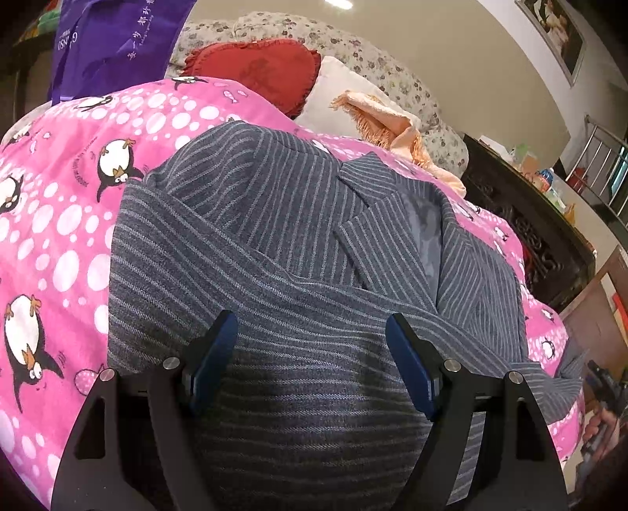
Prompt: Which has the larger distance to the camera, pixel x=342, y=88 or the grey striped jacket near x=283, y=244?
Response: pixel x=342, y=88

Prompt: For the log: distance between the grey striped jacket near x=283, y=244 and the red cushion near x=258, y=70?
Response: 65.3 centimeters

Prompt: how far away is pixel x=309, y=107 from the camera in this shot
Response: 60.8 centimeters

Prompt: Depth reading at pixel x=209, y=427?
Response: 7.6 centimeters

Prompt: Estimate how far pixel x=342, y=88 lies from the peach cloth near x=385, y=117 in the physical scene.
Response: 16.5 centimeters

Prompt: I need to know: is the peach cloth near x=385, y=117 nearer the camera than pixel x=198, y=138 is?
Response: no

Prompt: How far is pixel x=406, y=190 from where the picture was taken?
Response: 23.6 centimeters

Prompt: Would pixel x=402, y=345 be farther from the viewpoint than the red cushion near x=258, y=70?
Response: no

